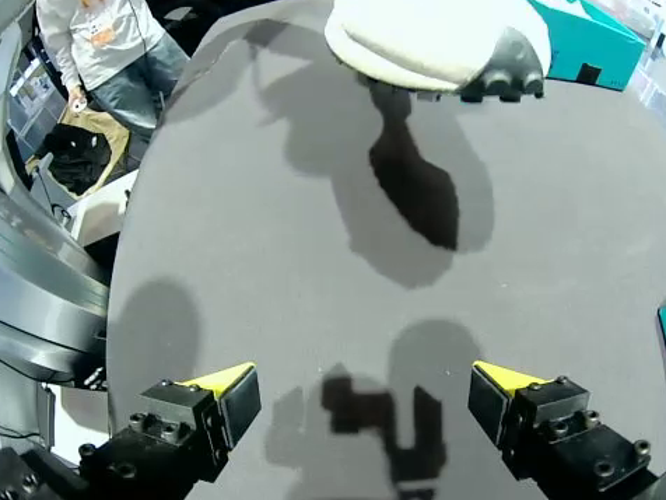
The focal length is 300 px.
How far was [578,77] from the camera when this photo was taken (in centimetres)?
31.9

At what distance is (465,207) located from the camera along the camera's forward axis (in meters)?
0.257

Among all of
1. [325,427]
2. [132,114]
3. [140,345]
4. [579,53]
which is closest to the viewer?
[325,427]

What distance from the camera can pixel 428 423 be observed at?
18.4cm

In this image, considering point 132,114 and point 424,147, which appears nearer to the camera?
point 424,147

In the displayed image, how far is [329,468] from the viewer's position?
0.180m

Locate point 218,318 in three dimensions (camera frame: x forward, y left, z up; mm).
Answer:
(249, 104, -60)

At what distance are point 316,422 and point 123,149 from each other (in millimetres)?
1552

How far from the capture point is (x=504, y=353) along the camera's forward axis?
19.5 cm

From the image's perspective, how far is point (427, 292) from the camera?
230 millimetres

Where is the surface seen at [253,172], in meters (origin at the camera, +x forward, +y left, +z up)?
(0.318, 0.090, 0.086)

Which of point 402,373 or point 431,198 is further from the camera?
point 431,198

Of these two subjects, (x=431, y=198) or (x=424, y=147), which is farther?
(x=424, y=147)

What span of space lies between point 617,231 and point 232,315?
41.1 centimetres

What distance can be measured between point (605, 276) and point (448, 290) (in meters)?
0.175

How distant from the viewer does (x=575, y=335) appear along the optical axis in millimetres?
186

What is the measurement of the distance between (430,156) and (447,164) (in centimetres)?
2.0

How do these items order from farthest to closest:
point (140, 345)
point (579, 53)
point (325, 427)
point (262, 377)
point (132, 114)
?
1. point (132, 114)
2. point (579, 53)
3. point (140, 345)
4. point (262, 377)
5. point (325, 427)

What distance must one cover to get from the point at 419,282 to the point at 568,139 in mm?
296

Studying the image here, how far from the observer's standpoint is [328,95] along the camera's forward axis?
362 millimetres

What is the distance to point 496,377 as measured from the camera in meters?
0.084

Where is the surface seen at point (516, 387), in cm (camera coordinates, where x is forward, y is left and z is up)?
(7.2, -5.6, -4.3)

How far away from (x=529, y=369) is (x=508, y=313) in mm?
51
